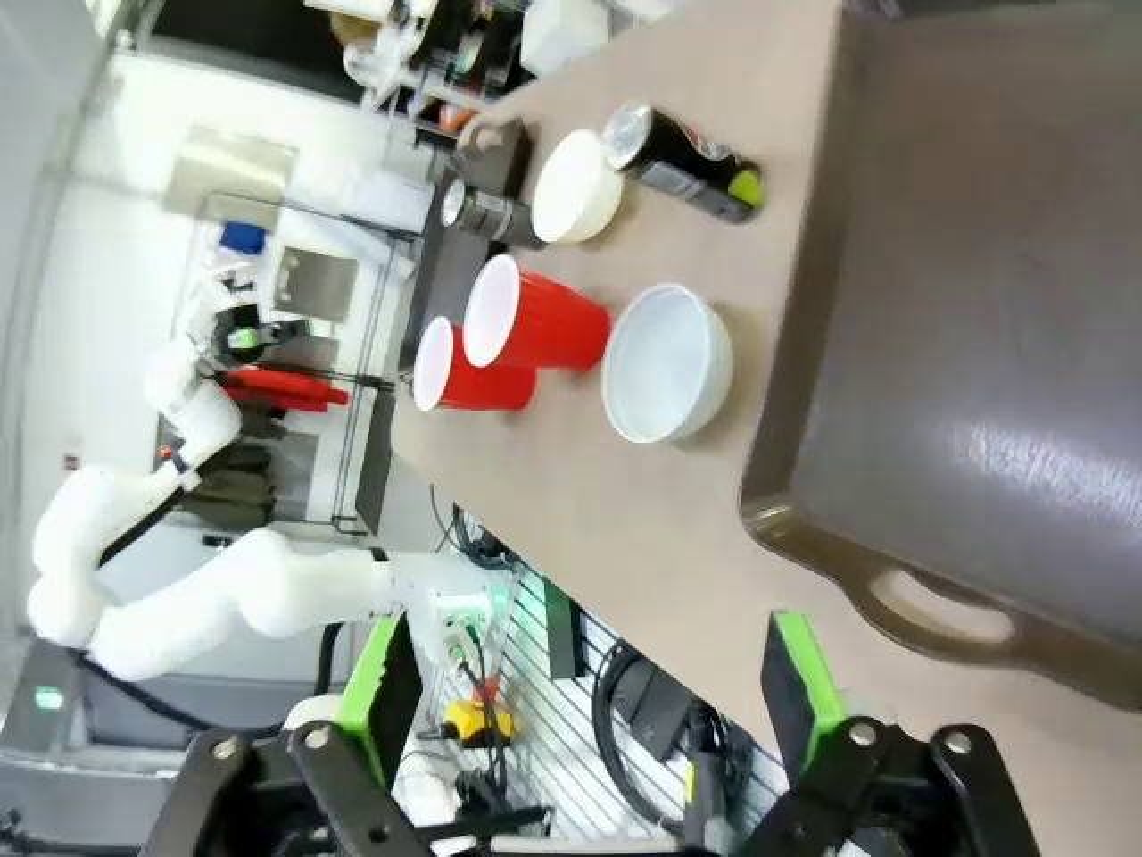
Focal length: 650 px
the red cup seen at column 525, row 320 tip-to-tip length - 0.13 meters
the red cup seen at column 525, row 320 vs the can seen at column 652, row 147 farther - the red cup
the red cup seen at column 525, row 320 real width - 0.08 meters
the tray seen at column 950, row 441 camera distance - 0.30 meters
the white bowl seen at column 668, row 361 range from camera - 0.47 meters
